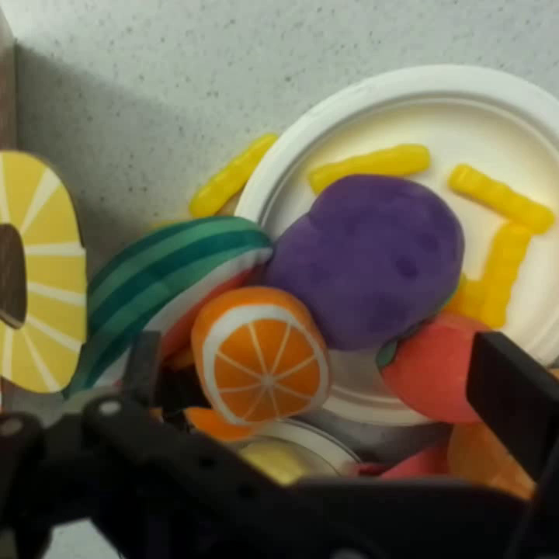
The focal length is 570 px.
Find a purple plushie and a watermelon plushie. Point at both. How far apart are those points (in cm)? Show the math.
Purple plushie: pixel (369, 253), depth ≈ 22.2 cm
Watermelon plushie: pixel (193, 261), depth ≈ 22.5 cm
Difference in the image plane ≈ 6.9 cm
Depth difference = 22.5 - 22.2 = 0.3 cm
Distance = √(difference in the image plane² + depth difference²) = √(6.9² + 0.3²) = 6.9 cm
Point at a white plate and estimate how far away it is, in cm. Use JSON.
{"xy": [490, 123], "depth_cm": 25.1}
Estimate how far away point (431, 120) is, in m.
0.254
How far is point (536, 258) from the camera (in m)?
0.275
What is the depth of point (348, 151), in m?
0.260
